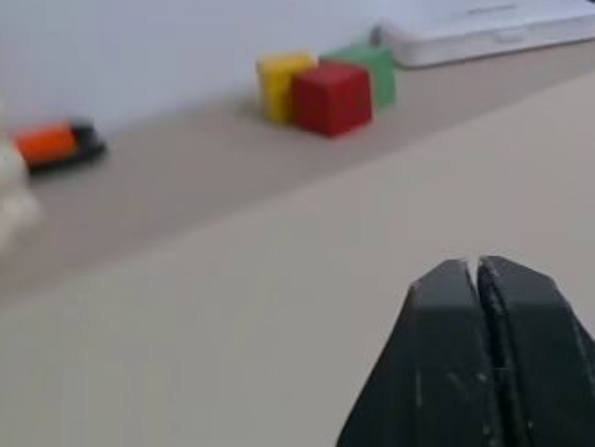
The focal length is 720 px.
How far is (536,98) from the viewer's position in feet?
1.619

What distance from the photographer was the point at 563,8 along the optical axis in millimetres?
610

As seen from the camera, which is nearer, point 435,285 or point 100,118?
point 435,285

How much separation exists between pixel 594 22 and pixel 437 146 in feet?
0.892

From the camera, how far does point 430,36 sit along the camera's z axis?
57.5 centimetres

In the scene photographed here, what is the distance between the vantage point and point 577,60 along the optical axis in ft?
1.839

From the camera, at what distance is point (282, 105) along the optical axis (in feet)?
1.650

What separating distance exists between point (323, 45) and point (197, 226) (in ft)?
0.941

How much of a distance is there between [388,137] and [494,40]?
19.0 centimetres

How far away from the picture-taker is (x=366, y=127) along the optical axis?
19.20 inches

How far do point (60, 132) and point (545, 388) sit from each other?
49.2cm

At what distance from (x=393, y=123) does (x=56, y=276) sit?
0.240m

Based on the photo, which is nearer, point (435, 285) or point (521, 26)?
point (435, 285)

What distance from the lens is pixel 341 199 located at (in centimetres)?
39.3

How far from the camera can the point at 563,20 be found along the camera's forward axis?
1.938ft

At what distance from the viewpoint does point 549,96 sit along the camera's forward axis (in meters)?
0.494

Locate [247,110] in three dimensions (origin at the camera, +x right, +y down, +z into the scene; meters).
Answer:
(-0.036, -0.086, 0.549)

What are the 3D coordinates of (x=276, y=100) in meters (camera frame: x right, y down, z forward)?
(-0.013, -0.087, 0.504)

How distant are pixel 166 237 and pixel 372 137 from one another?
0.158 metres

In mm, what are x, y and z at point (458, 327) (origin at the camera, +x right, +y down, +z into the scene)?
(17, 11, 73)
